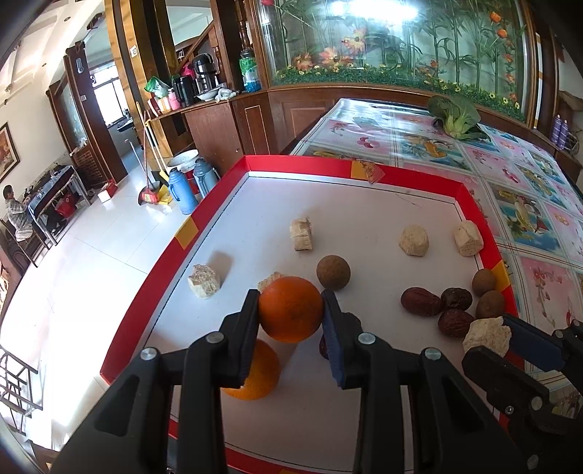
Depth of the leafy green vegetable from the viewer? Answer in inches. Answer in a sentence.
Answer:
Looking through the camera, the leafy green vegetable is about 12.3 inches away.
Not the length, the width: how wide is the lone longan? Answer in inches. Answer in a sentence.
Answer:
Side to side, the width of the lone longan is about 0.9 inches.
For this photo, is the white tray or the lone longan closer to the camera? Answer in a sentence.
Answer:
When the white tray and the lone longan are compared by distance to the camera, the closer is the lone longan.
